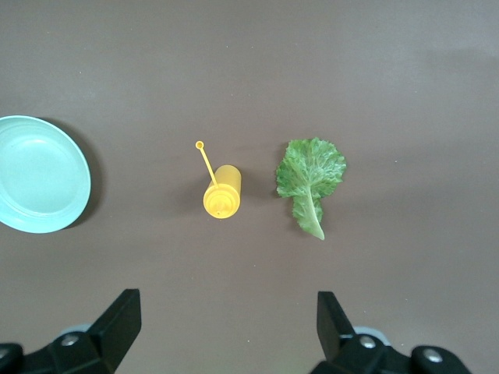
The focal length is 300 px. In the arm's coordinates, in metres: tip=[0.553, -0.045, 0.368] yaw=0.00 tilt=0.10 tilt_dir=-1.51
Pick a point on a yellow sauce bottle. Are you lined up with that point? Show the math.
Yellow sauce bottle: at (223, 191)
Going straight down, the gripper lands at: (240, 194)
Gap right in the image ≈ -0.020 m
Gap up in the image ≈ 0.008 m
Image right, in the arm's axes = (cos(yaw), sin(yaw)) = (cos(0.00), sin(0.00)) = (1.000, 0.000)
Image up, in the arm's axes = (-sin(yaw), cos(yaw)) = (0.000, 1.000)
Move = gap right × image right + gap up × image up = -0.020 × (1.000, 0.000) + 0.008 × (0.000, 1.000) = (-0.020, 0.008) m
New position = tip + move = (0.553, -0.045) + (-0.020, 0.008) = (0.533, -0.037) m
Distance to move = √((-0.020)² + 0.008²) = 0.022 m
Lined up (within 0.02 m)? 0.022 ≥ 0.02, so no
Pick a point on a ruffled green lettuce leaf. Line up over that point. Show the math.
Ruffled green lettuce leaf: at (310, 176)
Going straight down, the gripper lands at: (240, 194)
Gap right in the image ≈ 0.116 m
Gap up in the image ≈ 0.002 m
Image right, in the arm's axes = (cos(yaw), sin(yaw)) = (cos(0.00), sin(0.00)) = (1.000, 0.000)
Image up, in the arm's axes = (-sin(yaw), cos(yaw)) = (0.000, 1.000)
Move = gap right × image right + gap up × image up = 0.116 × (1.000, 0.000) + 0.002 × (0.000, 1.000) = (0.116, 0.002) m
New position = tip + move = (0.553, -0.045) + (0.116, 0.002) = (0.669, -0.043) m
Distance to move = √(0.116² + 0.002²) = 0.116 m
Lined up to begin with (within 0.02 m)? 0.116 ≥ 0.02, so no
